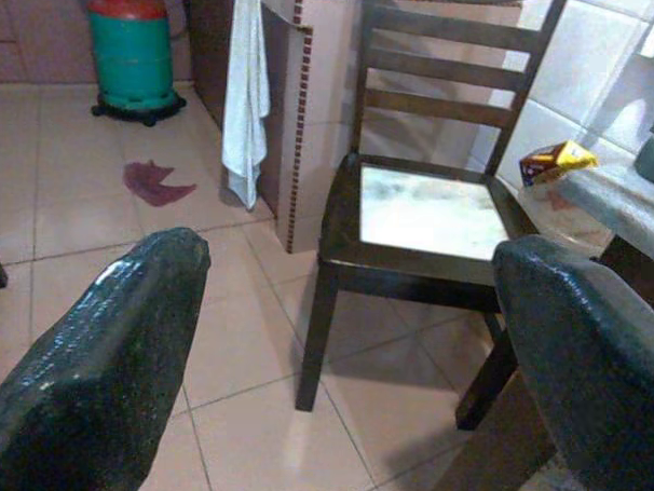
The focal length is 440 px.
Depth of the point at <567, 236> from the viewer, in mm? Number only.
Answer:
860
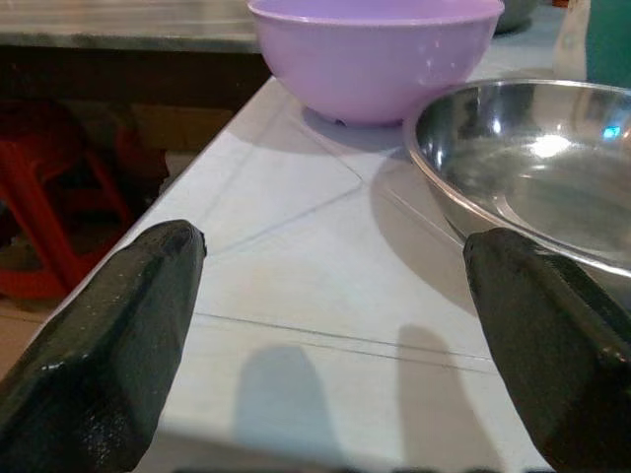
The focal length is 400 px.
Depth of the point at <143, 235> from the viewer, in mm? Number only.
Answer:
84
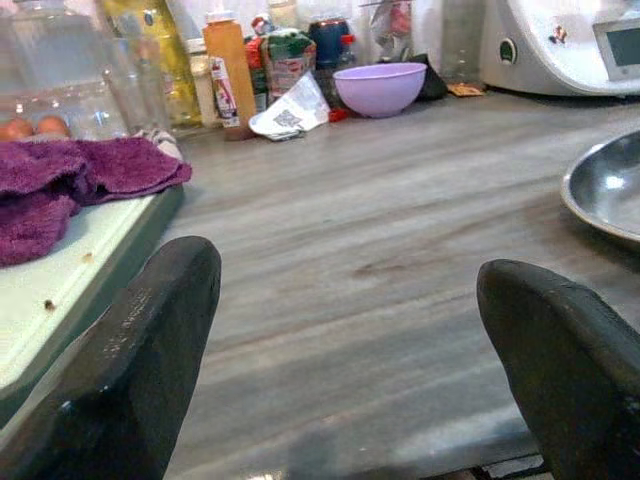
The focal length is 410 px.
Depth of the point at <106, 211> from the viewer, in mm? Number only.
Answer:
324
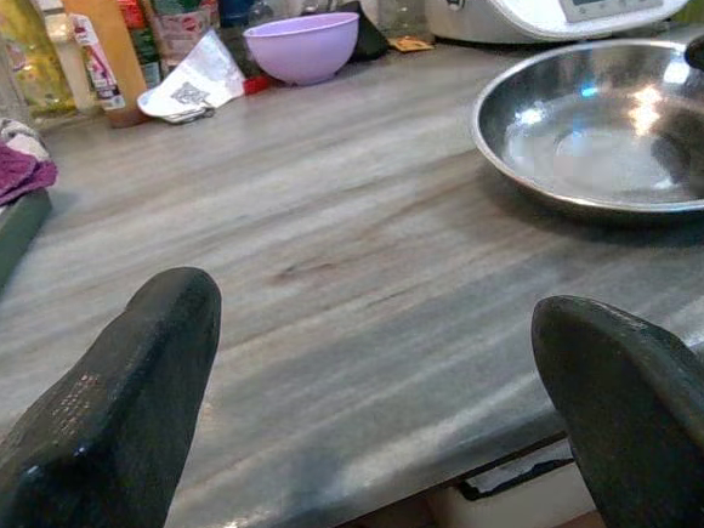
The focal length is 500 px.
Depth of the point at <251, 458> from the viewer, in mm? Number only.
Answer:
152
